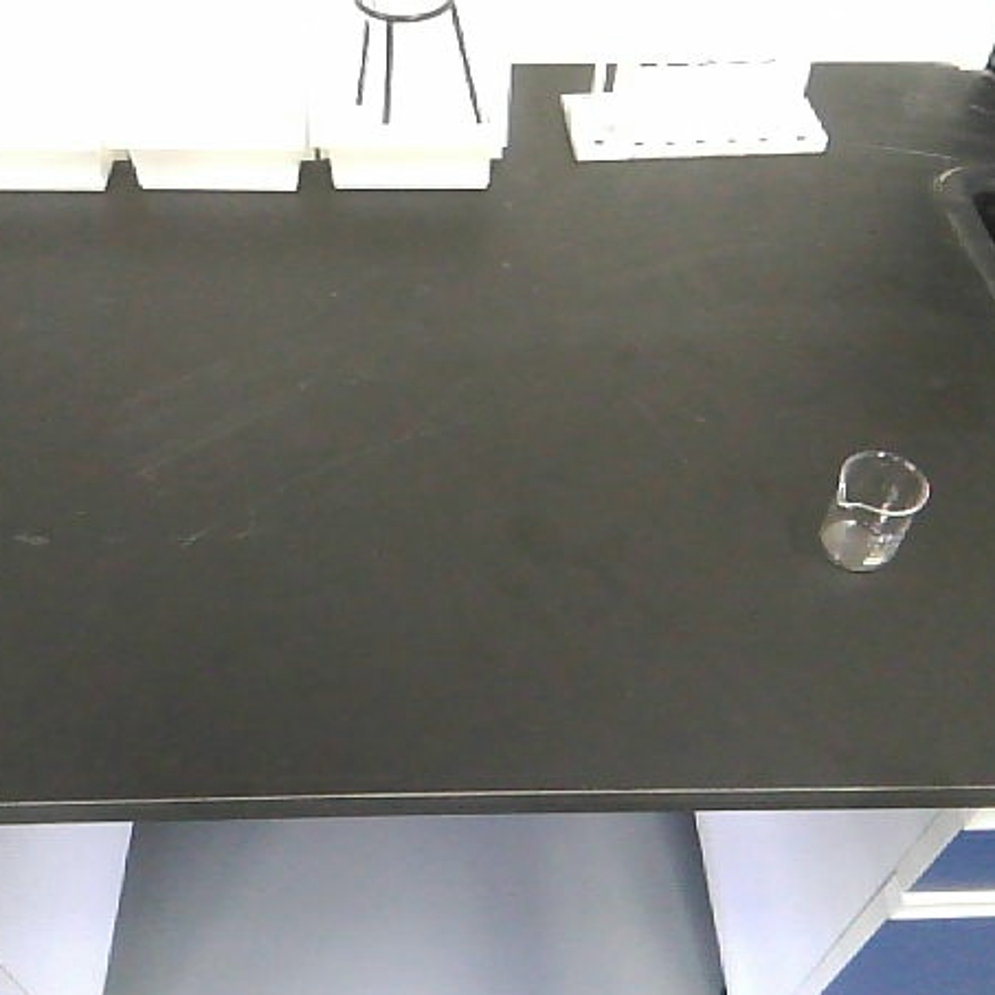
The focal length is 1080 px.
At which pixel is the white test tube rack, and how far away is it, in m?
(660, 106), 0.938 m
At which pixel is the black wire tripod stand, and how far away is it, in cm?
(387, 45), 100.4 cm
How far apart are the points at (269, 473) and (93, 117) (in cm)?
36.5
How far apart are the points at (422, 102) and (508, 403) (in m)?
0.401
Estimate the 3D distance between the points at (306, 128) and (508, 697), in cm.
50.8
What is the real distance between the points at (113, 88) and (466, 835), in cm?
92.4
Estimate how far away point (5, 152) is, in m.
0.859
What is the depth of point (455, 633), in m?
0.620
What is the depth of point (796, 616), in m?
0.629
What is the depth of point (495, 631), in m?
0.622
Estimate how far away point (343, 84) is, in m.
1.013
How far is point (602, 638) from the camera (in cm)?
61.8
